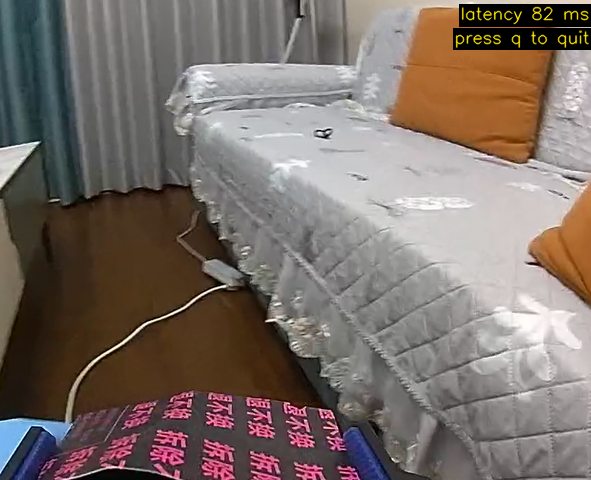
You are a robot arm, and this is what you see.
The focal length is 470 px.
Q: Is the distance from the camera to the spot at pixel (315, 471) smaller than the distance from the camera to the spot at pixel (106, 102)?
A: Yes
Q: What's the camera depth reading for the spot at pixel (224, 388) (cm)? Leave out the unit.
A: 88.7
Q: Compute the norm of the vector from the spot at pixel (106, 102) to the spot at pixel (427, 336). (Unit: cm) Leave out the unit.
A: 194.2
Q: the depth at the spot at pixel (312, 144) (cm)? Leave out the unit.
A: 104.2
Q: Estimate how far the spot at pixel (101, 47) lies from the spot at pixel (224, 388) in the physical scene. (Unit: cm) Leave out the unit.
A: 169.6
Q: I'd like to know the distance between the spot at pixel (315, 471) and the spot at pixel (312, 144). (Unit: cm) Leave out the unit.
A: 98.4
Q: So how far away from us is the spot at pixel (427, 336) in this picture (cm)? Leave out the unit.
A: 47.0
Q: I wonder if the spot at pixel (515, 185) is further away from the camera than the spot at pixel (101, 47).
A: No
